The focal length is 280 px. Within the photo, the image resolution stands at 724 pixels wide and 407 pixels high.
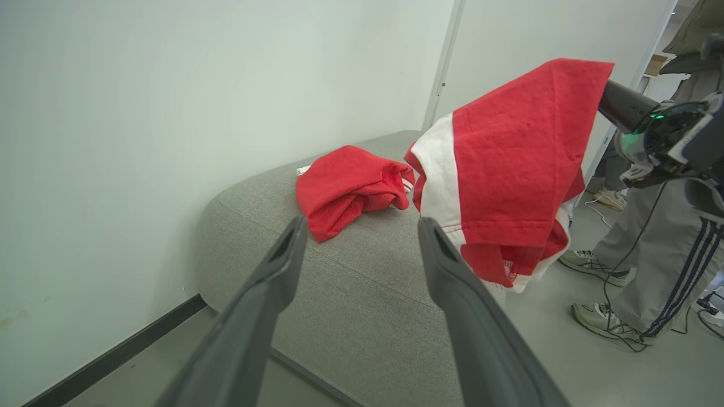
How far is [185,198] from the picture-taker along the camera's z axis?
532 mm

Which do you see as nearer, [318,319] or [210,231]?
[318,319]

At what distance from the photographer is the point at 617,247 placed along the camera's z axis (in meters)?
1.038

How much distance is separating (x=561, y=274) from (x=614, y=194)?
159.3 centimetres

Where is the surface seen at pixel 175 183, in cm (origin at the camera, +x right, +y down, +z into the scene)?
(-34.4, -3.7, 50.4)

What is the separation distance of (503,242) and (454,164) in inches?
2.87

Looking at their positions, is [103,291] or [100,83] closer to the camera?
[100,83]

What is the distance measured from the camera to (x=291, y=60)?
644 millimetres

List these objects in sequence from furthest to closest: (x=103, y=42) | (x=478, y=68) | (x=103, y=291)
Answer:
(x=478, y=68), (x=103, y=291), (x=103, y=42)

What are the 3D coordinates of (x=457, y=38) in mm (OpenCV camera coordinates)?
(514, -887, 1498)

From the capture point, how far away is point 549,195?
0.643 feet

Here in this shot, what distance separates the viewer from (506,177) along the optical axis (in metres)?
0.209

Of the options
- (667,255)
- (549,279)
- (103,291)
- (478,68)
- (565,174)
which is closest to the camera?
(565,174)

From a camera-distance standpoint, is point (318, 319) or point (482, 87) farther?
point (482, 87)

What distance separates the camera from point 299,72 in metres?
0.680

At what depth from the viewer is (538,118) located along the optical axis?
0.698ft

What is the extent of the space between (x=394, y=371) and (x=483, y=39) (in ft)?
5.373

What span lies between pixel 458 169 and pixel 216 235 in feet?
1.421

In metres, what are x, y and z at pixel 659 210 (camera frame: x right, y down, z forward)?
(0.848, 0.018, 0.740)

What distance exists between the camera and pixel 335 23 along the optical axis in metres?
0.727

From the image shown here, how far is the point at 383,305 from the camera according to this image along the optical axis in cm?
37.4

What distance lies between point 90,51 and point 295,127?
0.436 metres

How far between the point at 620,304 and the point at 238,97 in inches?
46.94
